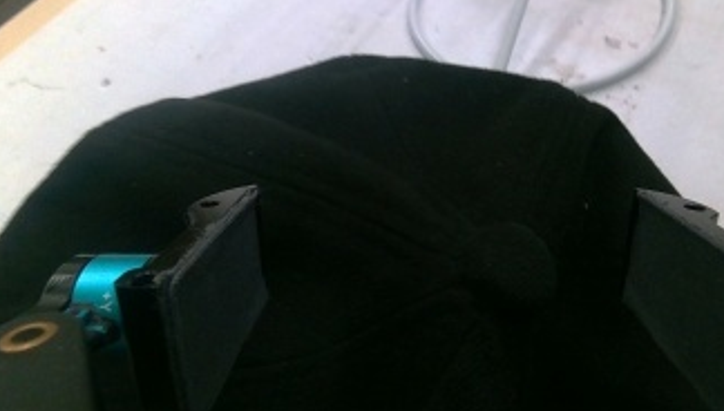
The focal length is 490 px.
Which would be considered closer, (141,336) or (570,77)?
(141,336)

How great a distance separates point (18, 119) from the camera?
0.973 feet

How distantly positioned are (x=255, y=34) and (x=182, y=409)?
258 millimetres

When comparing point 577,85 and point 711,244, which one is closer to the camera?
point 711,244

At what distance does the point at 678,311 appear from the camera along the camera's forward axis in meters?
0.081

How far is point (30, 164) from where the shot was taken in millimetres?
275

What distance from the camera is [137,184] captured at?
5.14 inches

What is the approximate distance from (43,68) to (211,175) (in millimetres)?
263

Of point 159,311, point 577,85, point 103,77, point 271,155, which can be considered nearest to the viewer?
point 159,311

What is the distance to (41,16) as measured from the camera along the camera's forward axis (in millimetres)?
349

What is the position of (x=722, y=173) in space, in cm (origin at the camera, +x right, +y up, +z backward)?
(14.5, 1.3, -18.4)

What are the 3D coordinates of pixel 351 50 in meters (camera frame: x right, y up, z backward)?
(-0.005, 0.085, -0.265)

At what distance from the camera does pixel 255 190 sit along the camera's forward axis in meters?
0.099

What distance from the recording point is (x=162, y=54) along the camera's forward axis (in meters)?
0.299

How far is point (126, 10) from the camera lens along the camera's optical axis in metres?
0.331

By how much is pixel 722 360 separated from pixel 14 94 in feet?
1.214

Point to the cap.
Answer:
[392, 148]

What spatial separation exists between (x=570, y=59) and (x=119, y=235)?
20.9 centimetres
